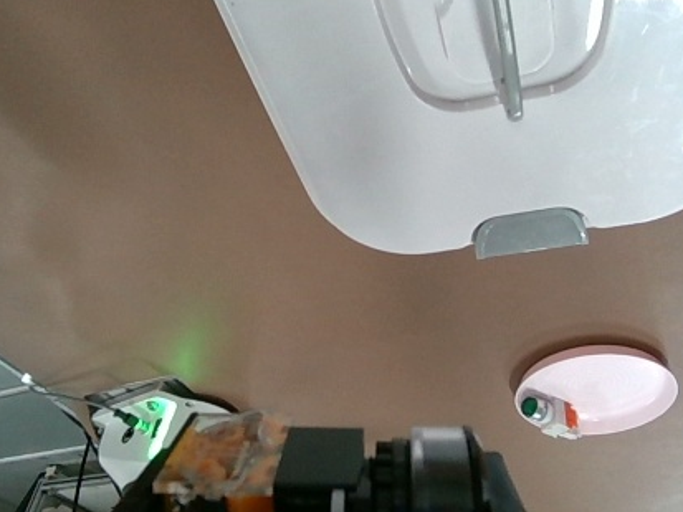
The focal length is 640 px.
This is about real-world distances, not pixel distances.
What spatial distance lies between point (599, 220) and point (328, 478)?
280 mm

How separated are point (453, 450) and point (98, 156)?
49.7 centimetres

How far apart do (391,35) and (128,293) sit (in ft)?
1.665

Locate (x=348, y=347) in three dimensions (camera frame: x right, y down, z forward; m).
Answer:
(0.008, 0.106, 0.743)

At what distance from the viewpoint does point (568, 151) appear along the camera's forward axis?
1.057 ft

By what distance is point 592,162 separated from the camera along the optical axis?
32.6 centimetres

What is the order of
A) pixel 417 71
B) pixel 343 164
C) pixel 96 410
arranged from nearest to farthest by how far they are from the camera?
1. pixel 417 71
2. pixel 343 164
3. pixel 96 410

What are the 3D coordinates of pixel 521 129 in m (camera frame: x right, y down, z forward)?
(0.090, -0.063, 0.316)

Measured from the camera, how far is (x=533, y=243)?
368 millimetres

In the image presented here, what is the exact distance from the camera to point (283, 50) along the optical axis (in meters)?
0.296

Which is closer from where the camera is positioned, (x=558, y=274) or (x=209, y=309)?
(x=558, y=274)

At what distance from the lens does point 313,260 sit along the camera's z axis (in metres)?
0.633

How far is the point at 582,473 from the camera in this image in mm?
937

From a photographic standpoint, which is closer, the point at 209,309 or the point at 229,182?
the point at 229,182

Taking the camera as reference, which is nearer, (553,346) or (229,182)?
(229,182)

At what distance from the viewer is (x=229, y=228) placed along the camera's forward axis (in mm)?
612

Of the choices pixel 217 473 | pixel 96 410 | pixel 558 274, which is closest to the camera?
pixel 217 473

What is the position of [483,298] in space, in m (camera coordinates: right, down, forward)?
(0.146, 0.043, 0.653)

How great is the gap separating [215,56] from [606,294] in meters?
0.432

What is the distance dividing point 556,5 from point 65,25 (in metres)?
0.357

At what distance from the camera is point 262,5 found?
28.0 cm

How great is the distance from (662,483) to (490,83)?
871mm

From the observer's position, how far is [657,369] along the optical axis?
0.698 m
